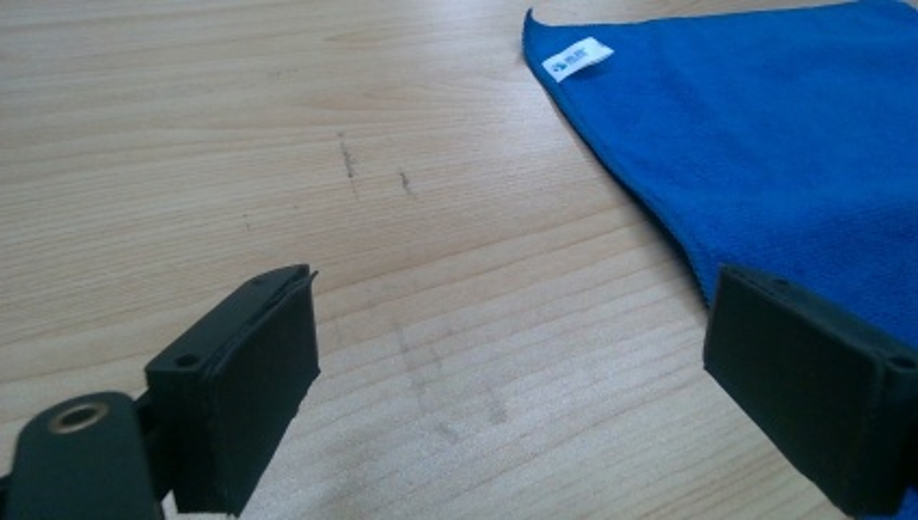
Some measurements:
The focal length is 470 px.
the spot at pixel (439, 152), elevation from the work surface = 0 cm
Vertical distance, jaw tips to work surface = 5 cm
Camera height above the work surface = 14 cm
